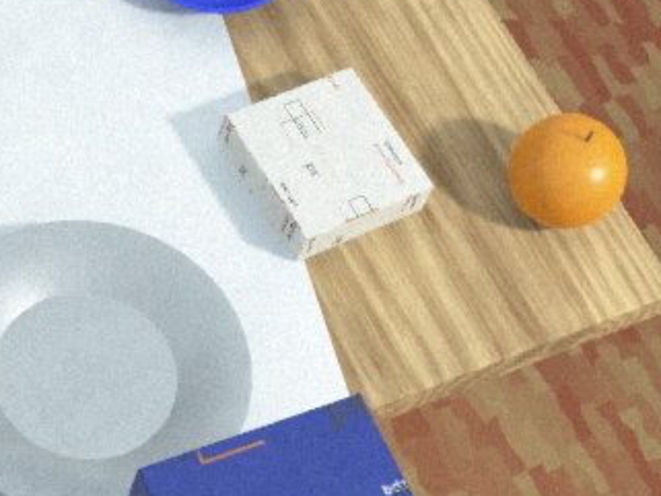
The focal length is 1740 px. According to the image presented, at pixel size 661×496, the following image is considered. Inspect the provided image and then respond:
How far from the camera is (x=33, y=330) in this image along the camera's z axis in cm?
88.1

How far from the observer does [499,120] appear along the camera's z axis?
1.030 metres

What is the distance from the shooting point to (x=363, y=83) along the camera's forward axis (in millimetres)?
1021

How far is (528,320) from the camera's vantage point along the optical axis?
3.157ft

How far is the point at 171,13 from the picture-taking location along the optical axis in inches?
39.89

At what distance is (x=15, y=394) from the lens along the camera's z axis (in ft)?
2.821

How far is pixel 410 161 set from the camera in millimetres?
966

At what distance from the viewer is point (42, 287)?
89.2cm
